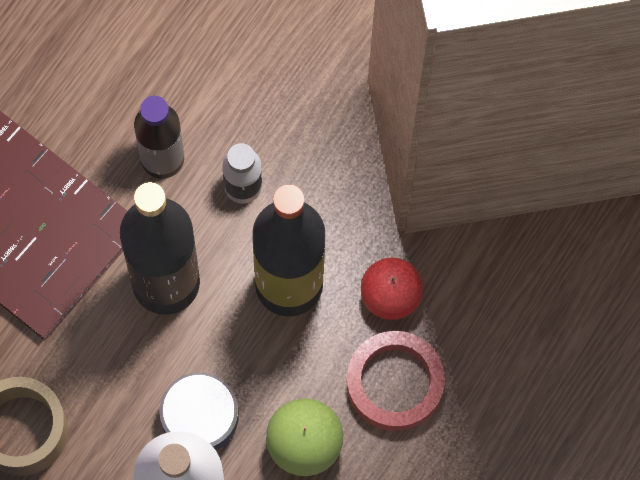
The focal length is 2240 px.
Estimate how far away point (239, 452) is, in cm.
244.6
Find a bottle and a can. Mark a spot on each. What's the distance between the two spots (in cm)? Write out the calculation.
Bottle: pixel (160, 252), depth ≈ 229.7 cm
Can: pixel (200, 408), depth ≈ 242.4 cm
Gap across the image ≈ 17.3 cm
Depth gap = 242.4 - 229.7 = 12.7 cm
Straight-line distance = √(gap across the image² + depth gap²) = √(17.3² + 12.7²) = 21.5 cm
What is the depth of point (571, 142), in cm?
231.9
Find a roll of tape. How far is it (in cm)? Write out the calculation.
Pixel: (412, 348)
Edge pixels: (388, 429), (402, 331)
Size in pixels = √((402 - 388)² + (429 - 331)²) = 99 px
Actual size ≈ 11.0 cm
Distance = focal length · actual size / size in pixels = 2240 · 11.0 / 99 = 248.9 cm
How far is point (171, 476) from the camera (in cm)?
213.3
